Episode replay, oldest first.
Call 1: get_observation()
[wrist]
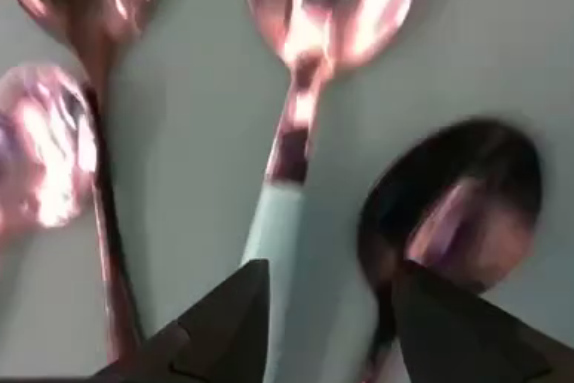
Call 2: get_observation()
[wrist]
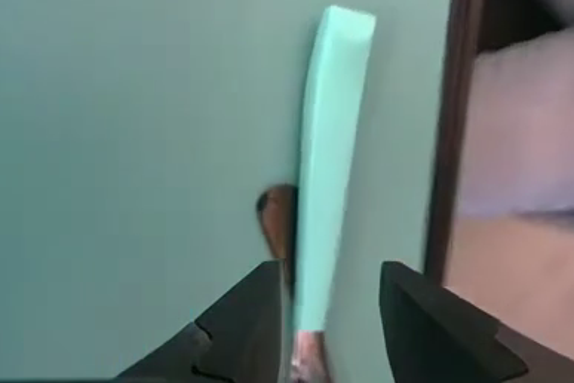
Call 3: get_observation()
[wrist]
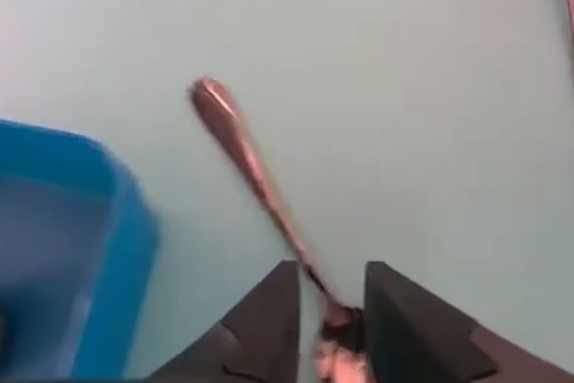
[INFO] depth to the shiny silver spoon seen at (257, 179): 215 millimetres
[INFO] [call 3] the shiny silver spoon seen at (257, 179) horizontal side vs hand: Left
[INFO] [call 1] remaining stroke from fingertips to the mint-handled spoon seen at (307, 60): 25 millimetres
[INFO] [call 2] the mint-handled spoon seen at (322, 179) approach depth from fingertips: 63 millimetres
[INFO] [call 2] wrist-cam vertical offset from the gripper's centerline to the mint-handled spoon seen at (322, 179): Up by 4 millimetres
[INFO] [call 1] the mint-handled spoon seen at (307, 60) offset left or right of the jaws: Left by 6 millimetres
